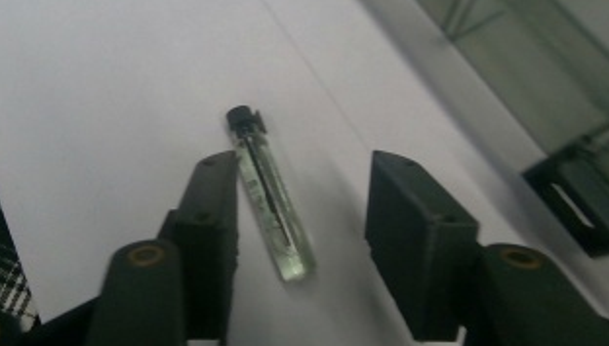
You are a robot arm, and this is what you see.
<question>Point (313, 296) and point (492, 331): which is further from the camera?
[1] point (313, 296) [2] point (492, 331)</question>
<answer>[1] point (313, 296)</answer>
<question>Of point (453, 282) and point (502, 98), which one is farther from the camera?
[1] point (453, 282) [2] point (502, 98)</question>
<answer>[2] point (502, 98)</answer>
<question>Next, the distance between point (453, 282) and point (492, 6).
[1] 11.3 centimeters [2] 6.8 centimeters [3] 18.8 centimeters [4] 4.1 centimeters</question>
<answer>[2] 6.8 centimeters</answer>
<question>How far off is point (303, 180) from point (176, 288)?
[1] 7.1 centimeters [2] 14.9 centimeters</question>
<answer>[1] 7.1 centimeters</answer>
